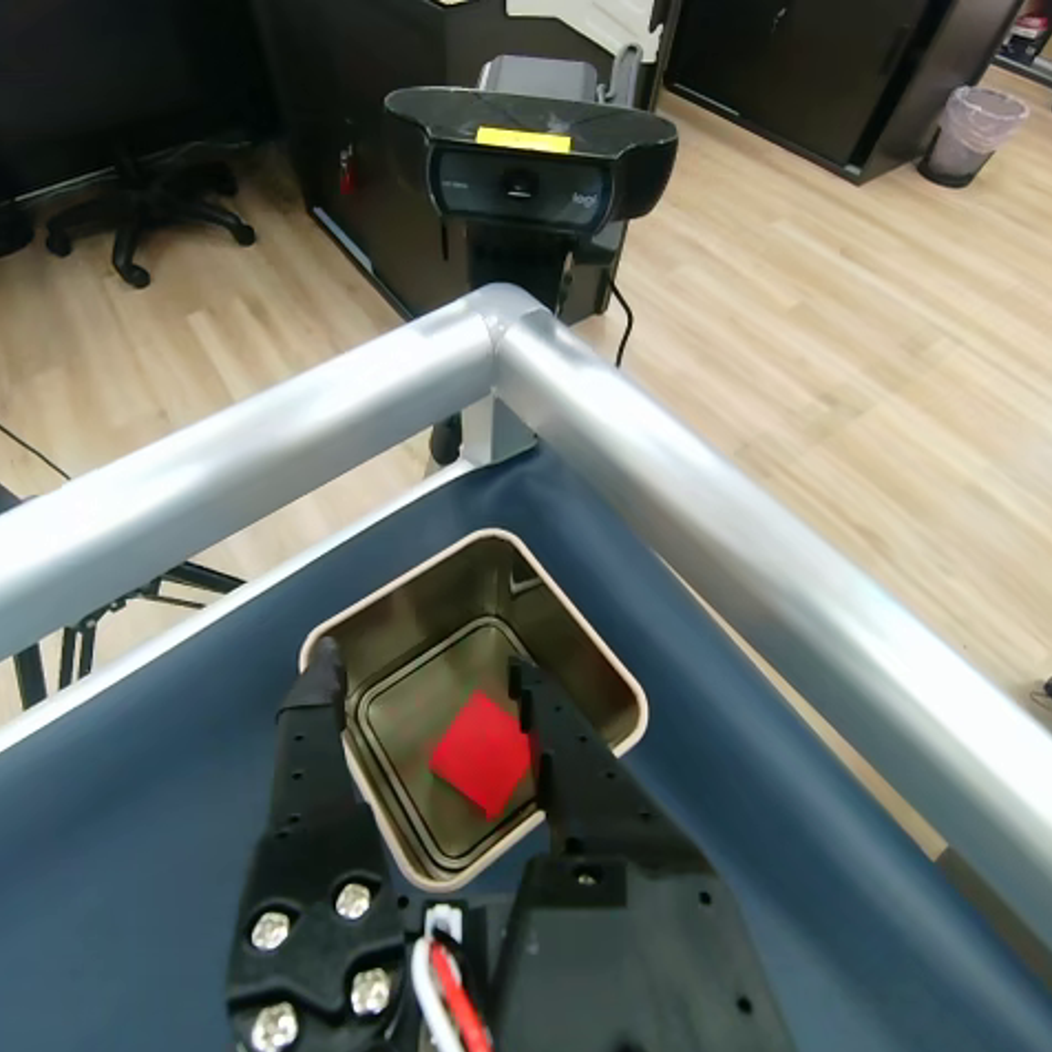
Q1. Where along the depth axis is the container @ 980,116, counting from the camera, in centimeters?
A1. 161.5 cm.

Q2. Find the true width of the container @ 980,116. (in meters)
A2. 0.193 m.

